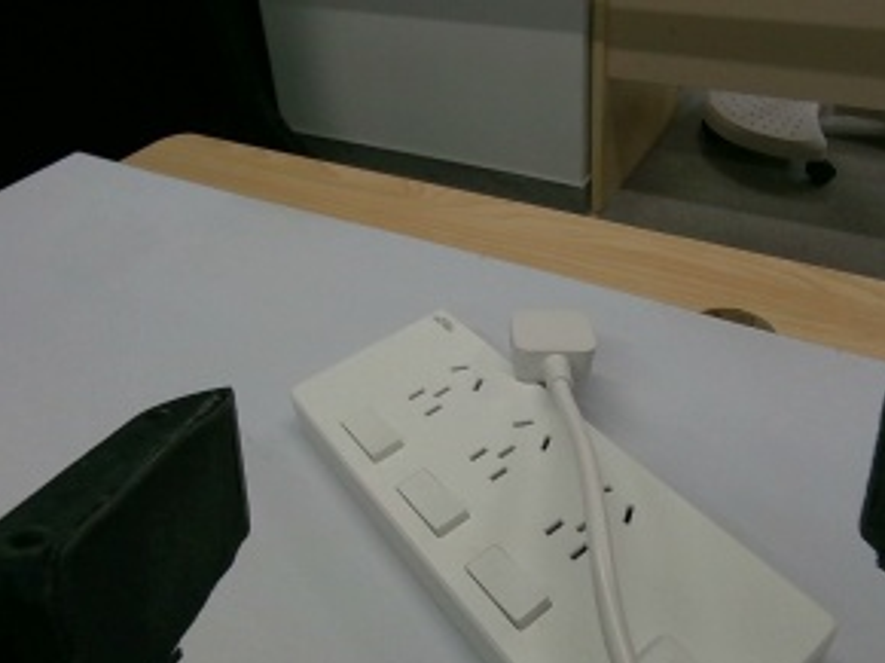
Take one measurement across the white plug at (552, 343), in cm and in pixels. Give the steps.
True size ≈ 3.6 cm
Opposite edges: (511, 343), (596, 343)
Size in pixels = 596 − 511 = 85 px
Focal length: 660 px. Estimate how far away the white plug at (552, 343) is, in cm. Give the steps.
Depth = focal length × true size / size in pixels = 660 × 3.6 / 85 = 28.0 cm
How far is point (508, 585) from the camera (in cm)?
21.6
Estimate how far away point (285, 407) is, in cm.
32.1
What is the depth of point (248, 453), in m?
0.301
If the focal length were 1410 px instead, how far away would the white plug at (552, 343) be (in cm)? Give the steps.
Depth = focal length × true size / size in pixels = 1410 × 3.6 / 85 = 59.7 cm
